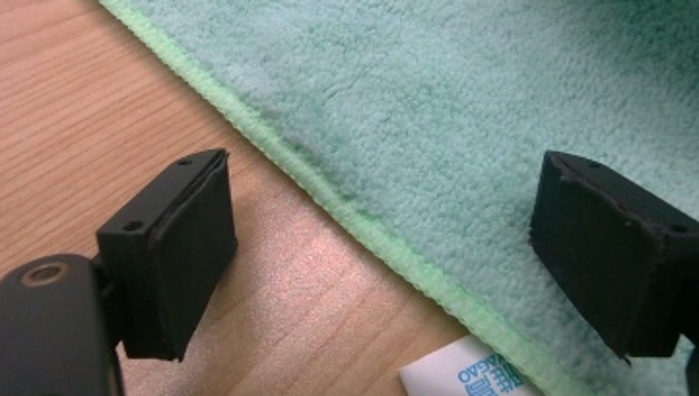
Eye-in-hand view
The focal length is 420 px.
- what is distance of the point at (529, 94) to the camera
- 11.0 centimeters
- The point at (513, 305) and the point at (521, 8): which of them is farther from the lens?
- The point at (521, 8)
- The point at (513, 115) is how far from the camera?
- 10.7 centimeters
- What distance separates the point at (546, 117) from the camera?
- 10.7 centimeters
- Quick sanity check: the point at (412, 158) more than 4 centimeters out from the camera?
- Yes
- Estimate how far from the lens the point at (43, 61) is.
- 12.6 centimeters
